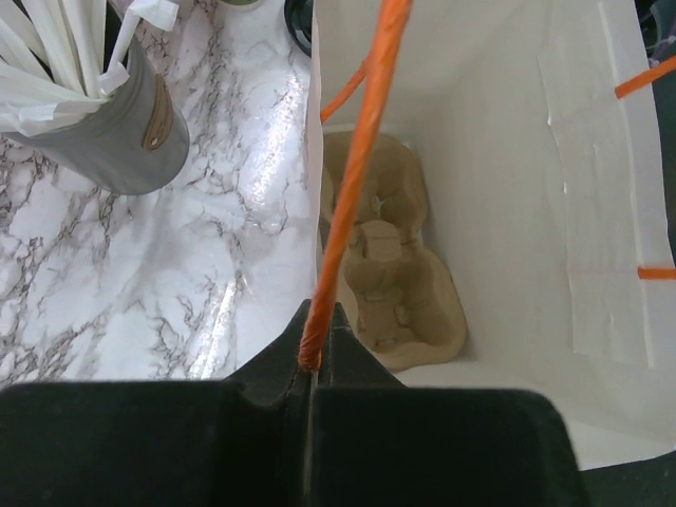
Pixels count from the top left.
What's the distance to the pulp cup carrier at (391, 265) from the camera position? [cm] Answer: about 34.9 cm
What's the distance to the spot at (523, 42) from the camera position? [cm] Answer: about 24.5 cm
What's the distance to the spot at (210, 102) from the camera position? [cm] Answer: about 40.3 cm
